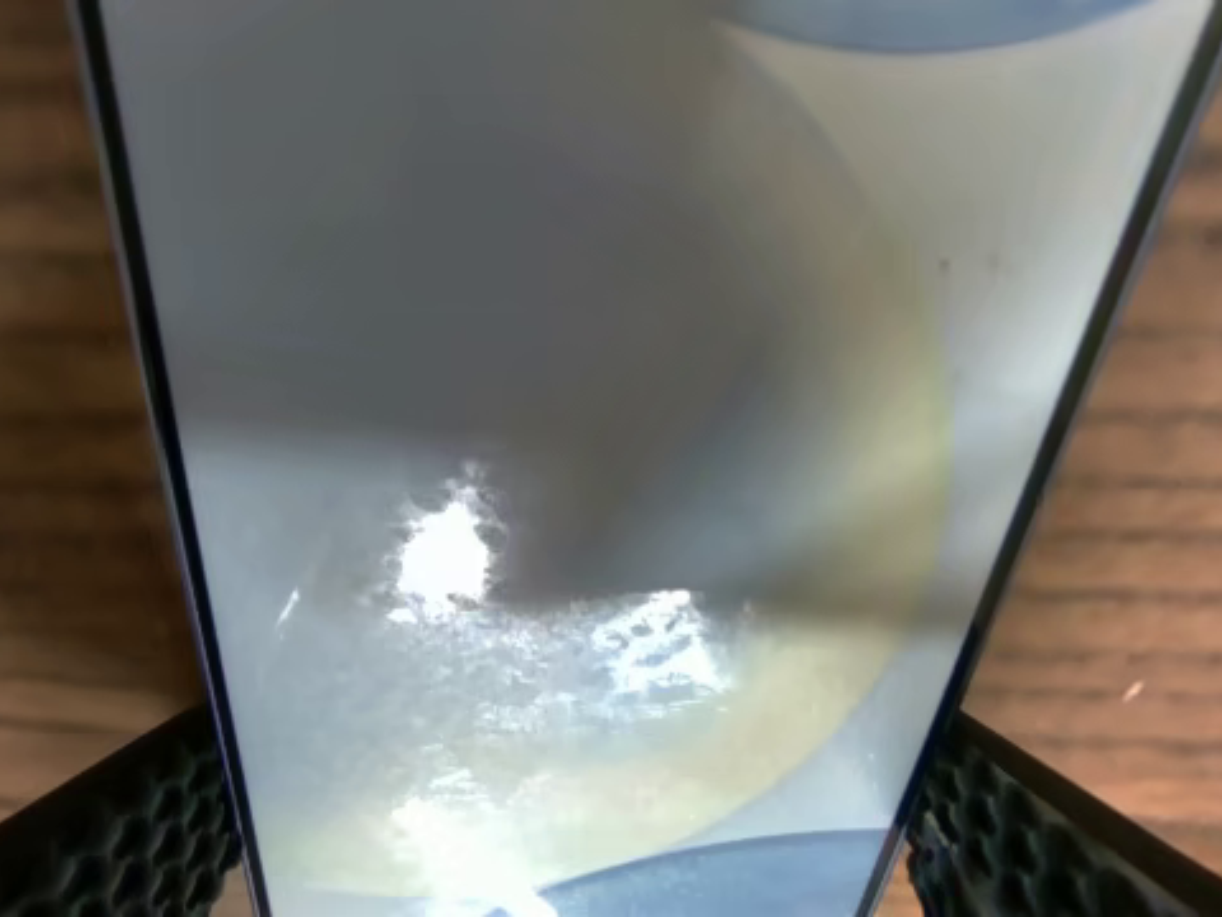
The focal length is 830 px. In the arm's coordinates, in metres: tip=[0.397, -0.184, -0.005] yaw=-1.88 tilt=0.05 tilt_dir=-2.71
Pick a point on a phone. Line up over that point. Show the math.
Phone: pixel (630, 281)
Spot straight below the gripper: (541, 752)
Offset right in the image: about 0.007 m
Offset up in the image: about 0.057 m
Image right, in the arm's axes = (cos(yaw), sin(yaw)) = (cos(-1.88), sin(-1.88)) = (-0.304, -0.953)
Image up, in the arm's axes = (-sin(yaw), cos(yaw)) = (0.953, -0.304)
Move = offset right * image right + offset up * image up = 0.007 * (-0.304, -0.953) + 0.057 * (0.953, -0.304) = (0.052, -0.024) m
Goal = tip + move = (0.397, -0.184) + (0.052, -0.024) = (0.449, -0.208) m
Distance to move = sqrt(0.052^2 + (-0.024)^2) = 0.057 m
Lined up before moving (within 0.02 m)? 0.057 >= 0.02, so no
